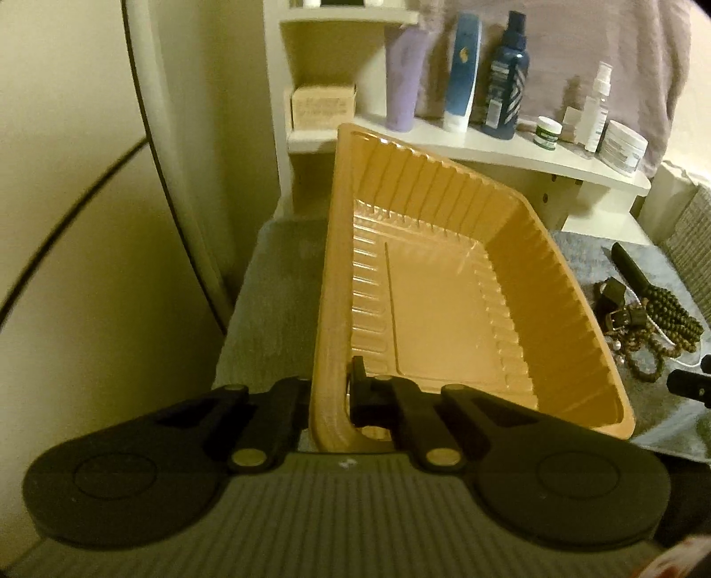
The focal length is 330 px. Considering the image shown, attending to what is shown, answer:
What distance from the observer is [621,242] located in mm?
374

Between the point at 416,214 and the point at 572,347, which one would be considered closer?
the point at 572,347

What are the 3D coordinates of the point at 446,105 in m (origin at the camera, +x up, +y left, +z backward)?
(0.190, -0.105, -0.304)

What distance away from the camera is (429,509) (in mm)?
44

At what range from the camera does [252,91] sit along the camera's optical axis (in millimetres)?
341

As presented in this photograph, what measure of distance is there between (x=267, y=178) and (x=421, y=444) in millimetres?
426

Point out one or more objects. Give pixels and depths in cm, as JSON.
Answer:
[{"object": "cream wall", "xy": [89, 222], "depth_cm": 25.1}, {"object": "empty orange plastic tray", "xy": [445, 311], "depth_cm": 27.2}]

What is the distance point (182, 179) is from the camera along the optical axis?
0.394m

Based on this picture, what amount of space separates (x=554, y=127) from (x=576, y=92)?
0.084 metres

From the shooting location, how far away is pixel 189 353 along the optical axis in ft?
1.526

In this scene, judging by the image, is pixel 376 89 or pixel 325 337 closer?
pixel 325 337

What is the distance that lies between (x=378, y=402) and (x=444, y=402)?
0.069 feet

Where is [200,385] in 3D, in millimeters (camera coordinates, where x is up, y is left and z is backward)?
(-169, 246, -495)

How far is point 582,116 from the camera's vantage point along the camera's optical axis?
0.984 feet

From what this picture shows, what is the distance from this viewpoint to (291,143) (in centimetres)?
29.0

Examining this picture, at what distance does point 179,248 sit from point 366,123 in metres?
0.304

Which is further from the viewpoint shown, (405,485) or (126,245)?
(126,245)

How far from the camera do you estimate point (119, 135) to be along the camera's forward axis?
0.892 ft
